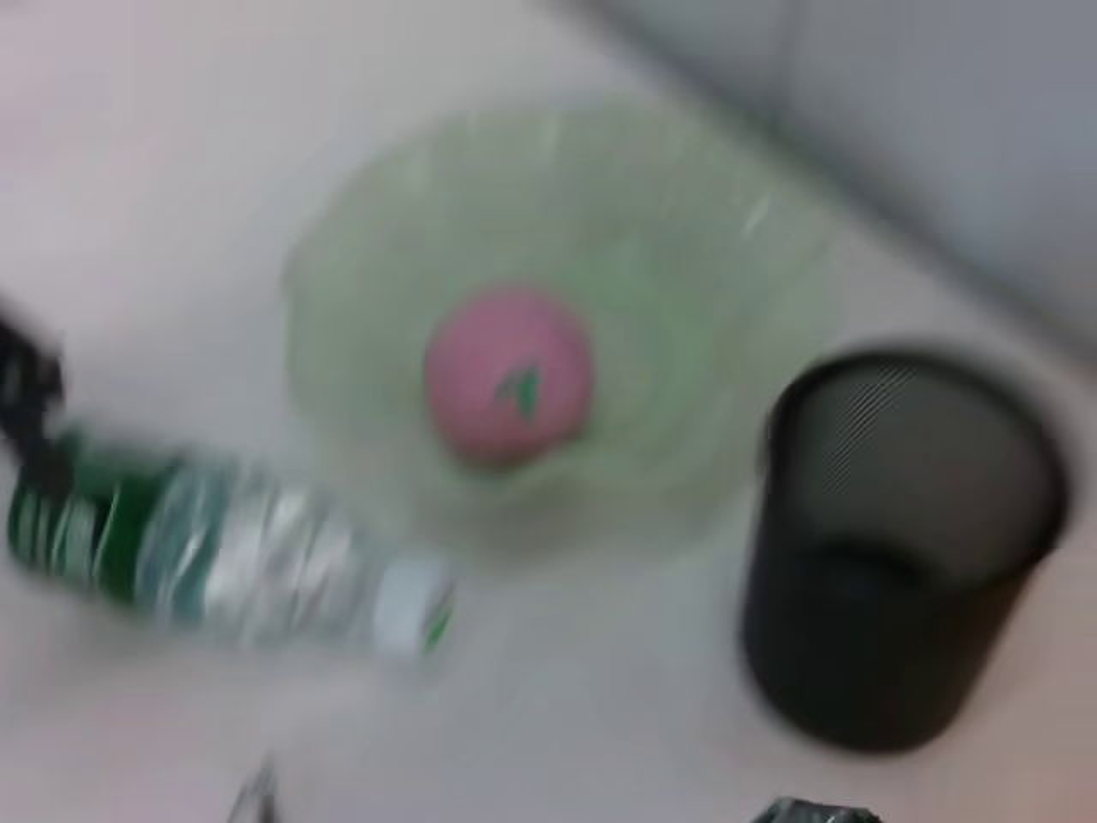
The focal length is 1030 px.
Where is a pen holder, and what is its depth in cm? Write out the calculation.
Location: (905, 549)
Endpoints: (879, 752), (934, 354)
Size in the image = √((934 − 879)² + (752 − 354)²) = 402 px
Physical size ≈ 12.6 cm
Depth = focal length × physical size ÷ size in the image = 1030 × 12.6 ÷ 402 = 32.3 cm
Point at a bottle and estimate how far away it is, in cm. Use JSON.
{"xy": [225, 549], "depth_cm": 34.7}
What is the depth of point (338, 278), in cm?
44.2
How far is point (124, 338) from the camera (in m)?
0.491
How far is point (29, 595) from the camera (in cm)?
40.2
